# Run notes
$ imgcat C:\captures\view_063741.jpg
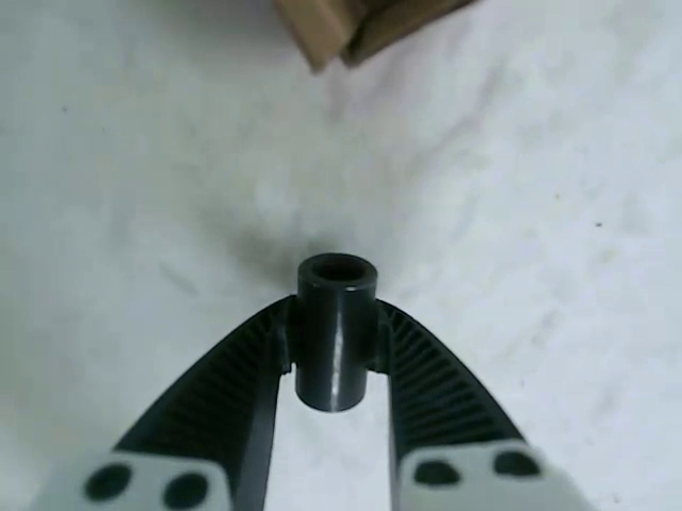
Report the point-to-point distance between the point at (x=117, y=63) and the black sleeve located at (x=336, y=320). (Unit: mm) 79 mm
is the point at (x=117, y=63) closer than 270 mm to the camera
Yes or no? Yes
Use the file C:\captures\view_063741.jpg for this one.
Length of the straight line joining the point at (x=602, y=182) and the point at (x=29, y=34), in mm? 141 mm
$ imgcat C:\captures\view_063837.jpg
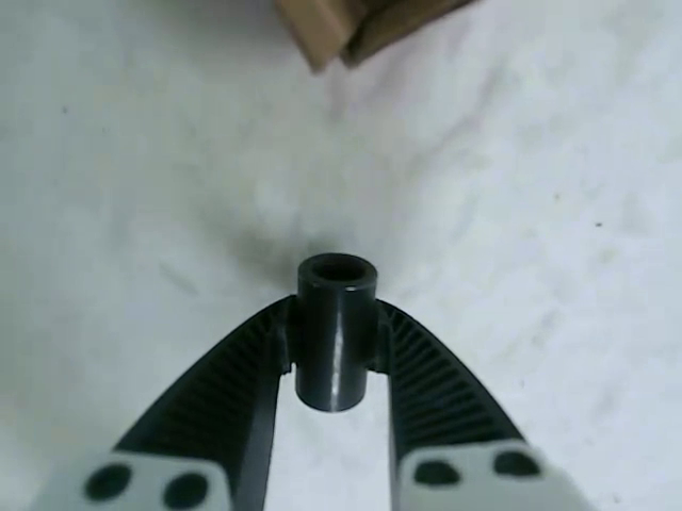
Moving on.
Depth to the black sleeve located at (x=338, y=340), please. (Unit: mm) 116 mm
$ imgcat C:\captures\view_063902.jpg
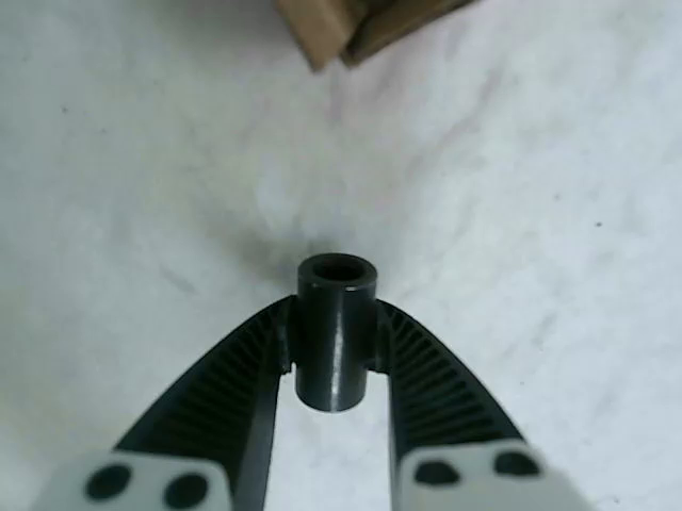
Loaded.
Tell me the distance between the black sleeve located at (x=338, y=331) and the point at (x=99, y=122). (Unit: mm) 77 mm
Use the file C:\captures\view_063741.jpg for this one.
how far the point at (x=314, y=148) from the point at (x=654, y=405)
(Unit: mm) 131 mm
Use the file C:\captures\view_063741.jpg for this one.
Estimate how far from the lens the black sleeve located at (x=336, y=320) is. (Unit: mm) 115 mm
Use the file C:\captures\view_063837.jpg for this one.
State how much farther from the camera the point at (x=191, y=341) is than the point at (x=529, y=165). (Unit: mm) 26 mm
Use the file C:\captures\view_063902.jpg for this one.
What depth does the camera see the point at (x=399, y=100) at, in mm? 114 mm
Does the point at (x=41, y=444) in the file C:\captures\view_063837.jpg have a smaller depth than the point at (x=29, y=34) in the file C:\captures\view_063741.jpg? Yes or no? No
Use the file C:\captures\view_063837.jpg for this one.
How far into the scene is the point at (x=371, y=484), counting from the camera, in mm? 171 mm
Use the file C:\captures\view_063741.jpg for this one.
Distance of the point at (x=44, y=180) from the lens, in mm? 124 mm
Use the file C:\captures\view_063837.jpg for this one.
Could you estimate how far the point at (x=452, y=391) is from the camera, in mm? 93 mm
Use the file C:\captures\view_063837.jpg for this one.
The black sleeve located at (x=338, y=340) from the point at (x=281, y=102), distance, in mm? 59 mm
